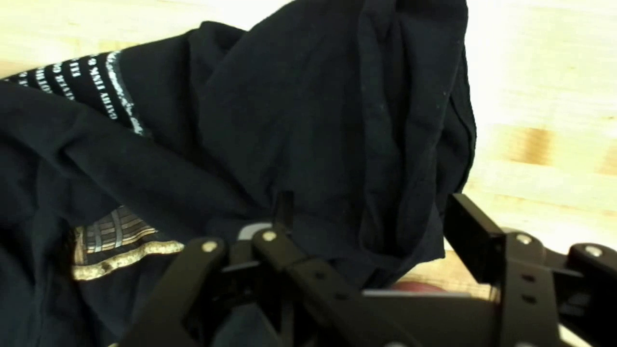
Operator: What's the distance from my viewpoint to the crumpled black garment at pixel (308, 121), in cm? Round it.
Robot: It's roughly 25 cm from the lens.
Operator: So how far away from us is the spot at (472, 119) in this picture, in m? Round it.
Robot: Approximately 0.25 m.
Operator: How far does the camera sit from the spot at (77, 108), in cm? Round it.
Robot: Estimated at 24 cm.
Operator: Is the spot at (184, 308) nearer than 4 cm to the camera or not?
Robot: no
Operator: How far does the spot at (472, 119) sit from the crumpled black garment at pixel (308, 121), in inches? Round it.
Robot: About 5 in, straight-line.
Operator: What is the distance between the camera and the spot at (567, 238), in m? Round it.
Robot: Its depth is about 0.28 m.
